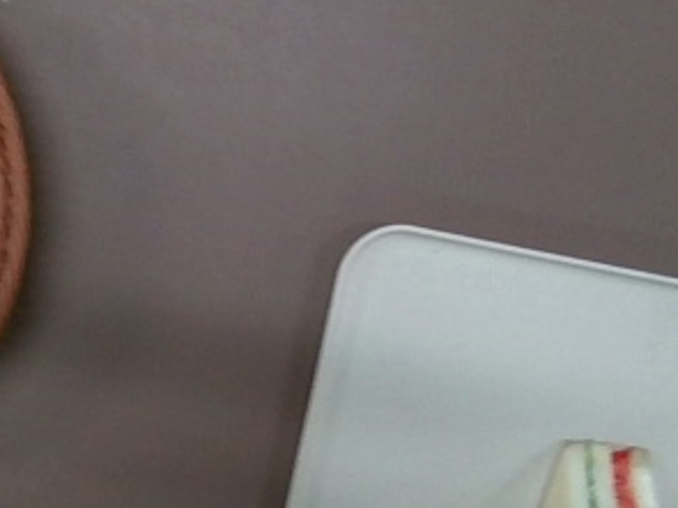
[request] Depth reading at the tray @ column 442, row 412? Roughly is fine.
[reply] Approximately 52 cm
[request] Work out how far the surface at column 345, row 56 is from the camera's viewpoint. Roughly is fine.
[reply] Approximately 50 cm
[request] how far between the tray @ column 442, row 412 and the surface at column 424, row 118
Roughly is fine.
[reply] Approximately 17 cm
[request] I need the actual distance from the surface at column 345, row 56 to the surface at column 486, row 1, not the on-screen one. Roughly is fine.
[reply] Approximately 8 cm
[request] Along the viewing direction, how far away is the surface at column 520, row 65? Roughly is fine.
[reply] Approximately 51 cm
